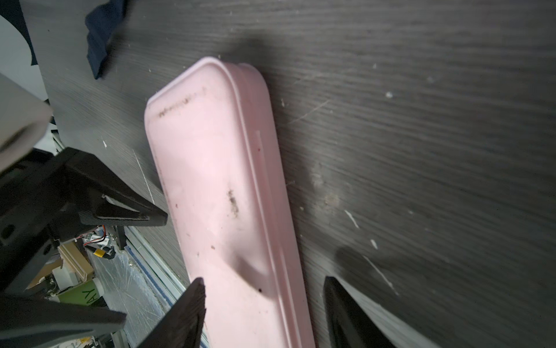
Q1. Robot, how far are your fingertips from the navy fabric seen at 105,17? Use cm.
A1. about 24.7 cm

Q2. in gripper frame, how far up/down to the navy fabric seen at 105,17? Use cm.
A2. 12.8 cm up

